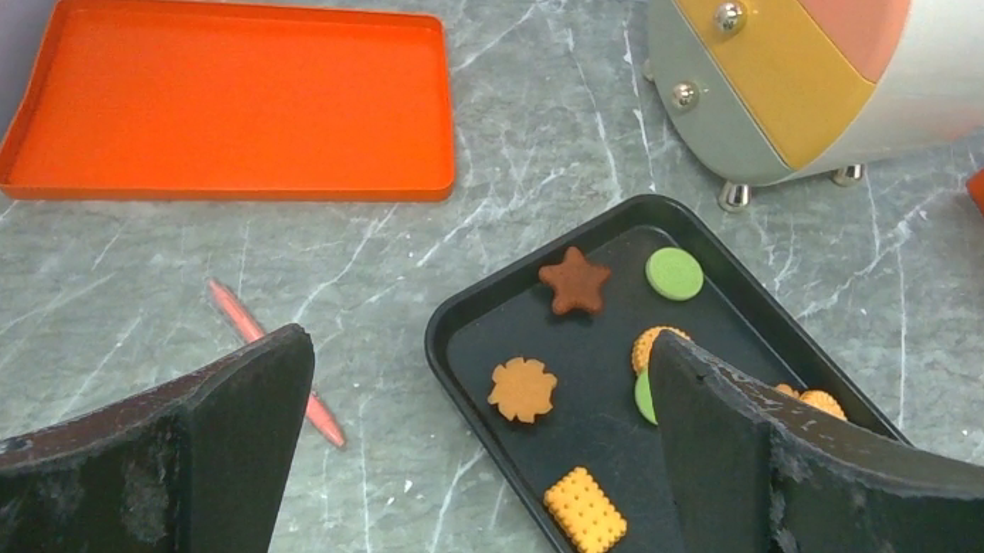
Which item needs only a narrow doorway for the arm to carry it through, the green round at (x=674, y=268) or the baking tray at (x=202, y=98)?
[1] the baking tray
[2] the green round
[2]
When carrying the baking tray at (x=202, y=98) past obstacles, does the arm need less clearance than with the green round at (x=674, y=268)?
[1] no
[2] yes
[1]
